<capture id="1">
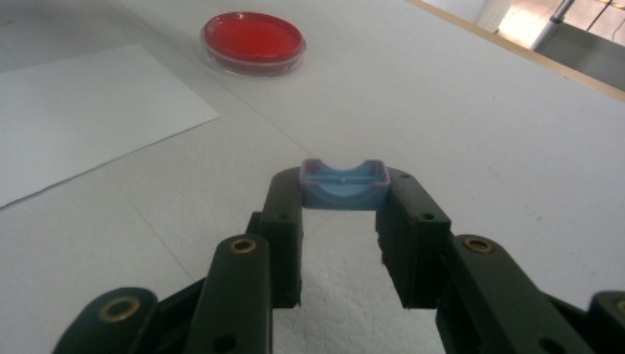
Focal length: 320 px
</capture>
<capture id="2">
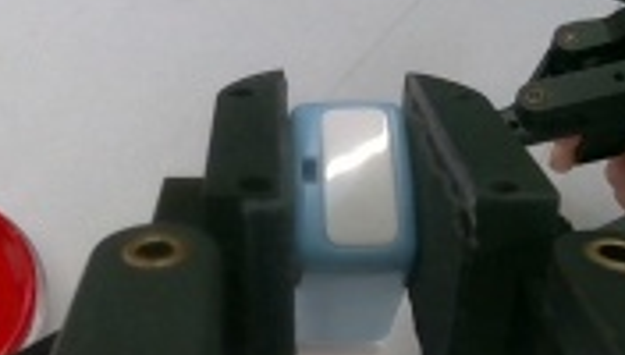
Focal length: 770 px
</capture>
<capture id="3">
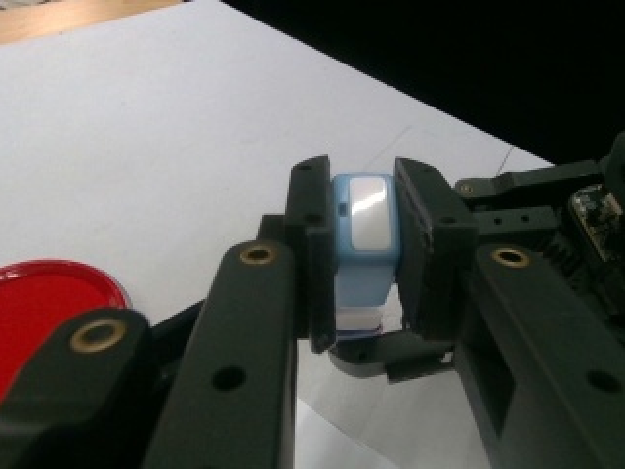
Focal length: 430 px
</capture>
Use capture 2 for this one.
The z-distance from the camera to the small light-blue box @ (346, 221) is 4.0 in.
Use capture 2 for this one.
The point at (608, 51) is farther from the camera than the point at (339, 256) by 4.7 in.
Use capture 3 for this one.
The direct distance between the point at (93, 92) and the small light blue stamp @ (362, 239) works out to 12.3 in.
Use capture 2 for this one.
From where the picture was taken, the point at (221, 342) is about 2.8 in away.
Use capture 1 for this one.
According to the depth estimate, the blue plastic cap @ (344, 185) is 3.2 in from the camera.
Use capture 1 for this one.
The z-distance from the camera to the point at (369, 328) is 5.0 in.
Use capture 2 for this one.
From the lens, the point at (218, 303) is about 2.8 in away.
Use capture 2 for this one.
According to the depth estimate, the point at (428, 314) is 3.8 in from the camera.
